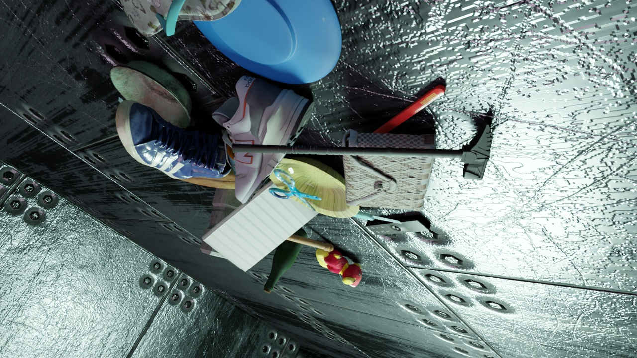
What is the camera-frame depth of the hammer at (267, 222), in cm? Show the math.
Opposite edges: (202, 240), (317, 213)
Real size across the line of sight ~ 27.8 cm
Size in the image = sqrt((317 - 202)**2 + (240 - 213)**2) = 118 px
Focal length ~ 460 px
Distance = focal length * real size / size in the image = 460 * 27.8 / 118 = 108.4 cm
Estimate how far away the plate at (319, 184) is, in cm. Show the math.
Opposite edges: (274, 169), (359, 209)
Real size across the line of sight ~ 17.1 cm
Size in the image = sqrt((359 - 274)**2 + (209 - 169)**2) = 94 px
Distance = focal length * real size / size in the image = 460 * 17.1 / 94 = 83.7 cm
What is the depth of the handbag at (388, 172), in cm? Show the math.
Opposite edges: (342, 159), (435, 159)
Real size across the line of sight ~ 13.6 cm
Size in the image = 435 - 342 = 93 px
Distance = focal length * real size / size in the image = 460 * 13.6 / 93 = 67.3 cm
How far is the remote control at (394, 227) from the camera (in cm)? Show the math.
Opposite edges: (365, 226), (429, 222)
Real size across the line of sight ~ 12.1 cm
Size in the image = sqrt((429 - 365)**2 + (226 - 222)**2) = 64 px
Distance = focal length * real size / size in the image = 460 * 12.1 / 64 = 87.0 cm
